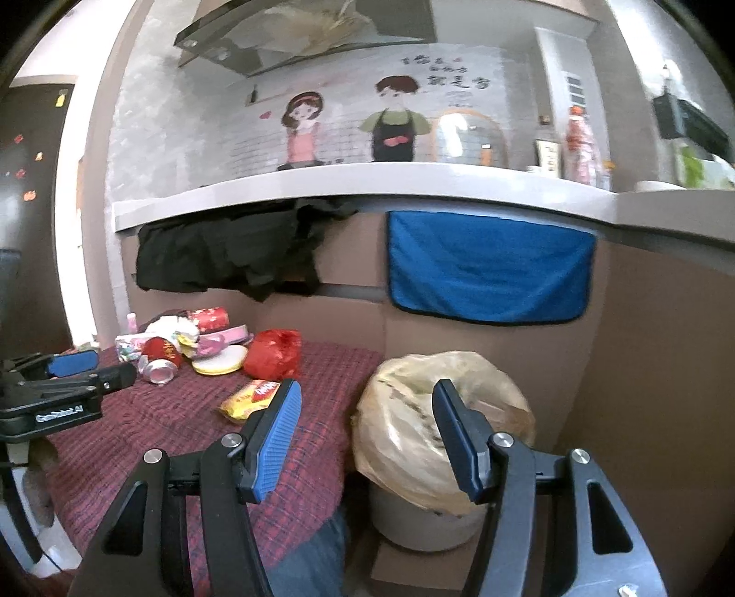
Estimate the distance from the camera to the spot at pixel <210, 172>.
1056 millimeters

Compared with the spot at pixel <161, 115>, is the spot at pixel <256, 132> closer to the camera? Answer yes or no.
no

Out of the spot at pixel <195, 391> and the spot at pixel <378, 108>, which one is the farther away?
the spot at pixel <378, 108>

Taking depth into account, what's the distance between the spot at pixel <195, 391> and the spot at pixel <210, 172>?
1130 millimeters

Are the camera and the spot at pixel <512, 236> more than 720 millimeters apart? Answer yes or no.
no

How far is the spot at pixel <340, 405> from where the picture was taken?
376 millimeters

